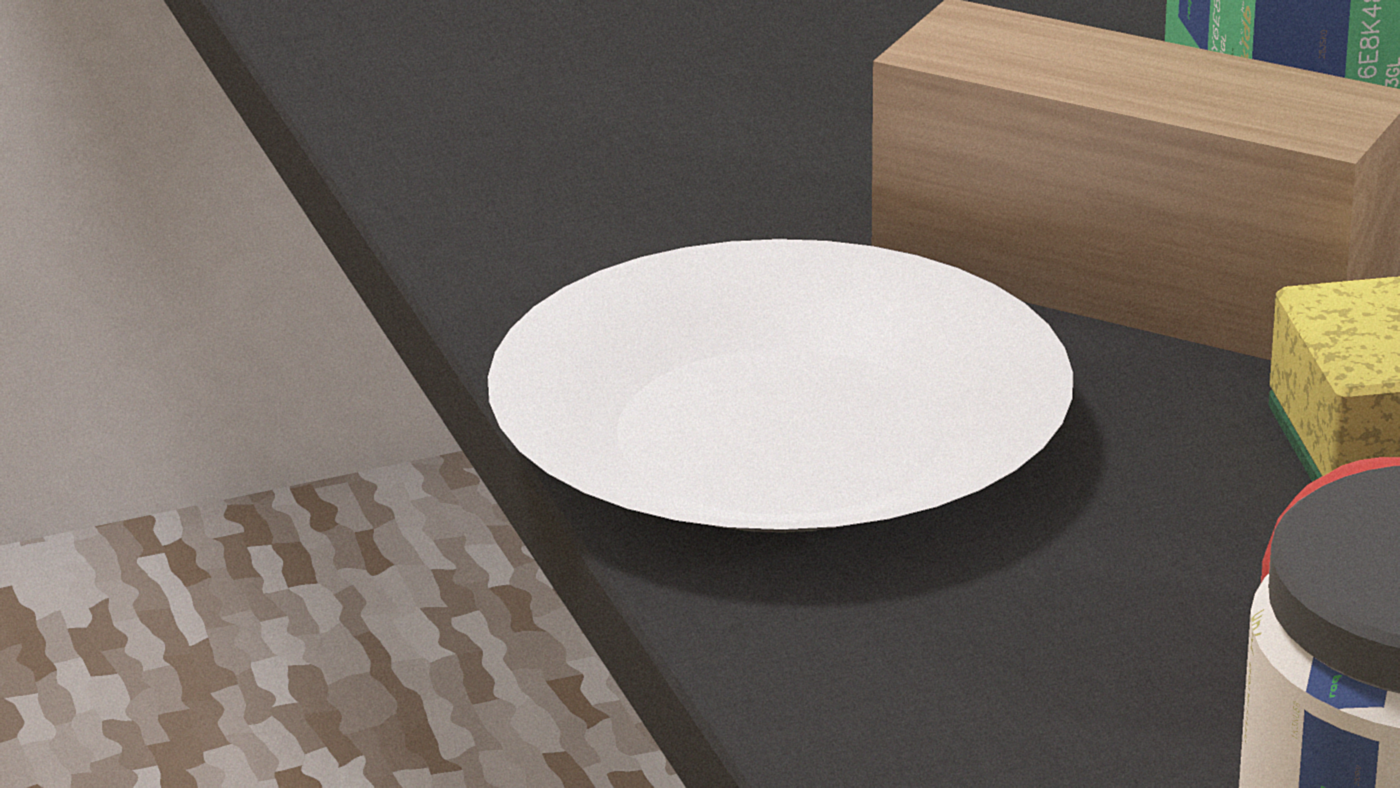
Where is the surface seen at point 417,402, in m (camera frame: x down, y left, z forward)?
(0.005, 0.176, 2.453)

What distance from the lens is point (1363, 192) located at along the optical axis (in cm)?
115.5

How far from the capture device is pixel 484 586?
7.687 ft

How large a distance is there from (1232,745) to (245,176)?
140.2cm

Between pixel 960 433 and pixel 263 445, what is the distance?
1334 mm

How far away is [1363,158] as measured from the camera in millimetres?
1147

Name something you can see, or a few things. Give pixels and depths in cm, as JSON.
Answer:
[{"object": "plate", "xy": [780, 384], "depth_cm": 116.9}]

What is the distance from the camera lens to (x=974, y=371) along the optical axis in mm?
1160

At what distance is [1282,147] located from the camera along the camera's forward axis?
3.775 feet

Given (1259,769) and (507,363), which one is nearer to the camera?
(1259,769)

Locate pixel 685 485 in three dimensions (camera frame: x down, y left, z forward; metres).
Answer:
(0.026, 0.004, 1.119)

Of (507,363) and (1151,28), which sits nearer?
(507,363)

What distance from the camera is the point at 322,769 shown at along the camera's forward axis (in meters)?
2.182

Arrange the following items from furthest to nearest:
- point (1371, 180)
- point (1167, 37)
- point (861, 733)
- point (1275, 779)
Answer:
1. point (1167, 37)
2. point (1371, 180)
3. point (861, 733)
4. point (1275, 779)

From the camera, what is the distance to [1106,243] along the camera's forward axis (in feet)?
3.921

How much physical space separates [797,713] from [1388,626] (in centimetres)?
22.1

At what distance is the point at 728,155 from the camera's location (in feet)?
4.301

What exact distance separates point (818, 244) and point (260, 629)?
1.152m
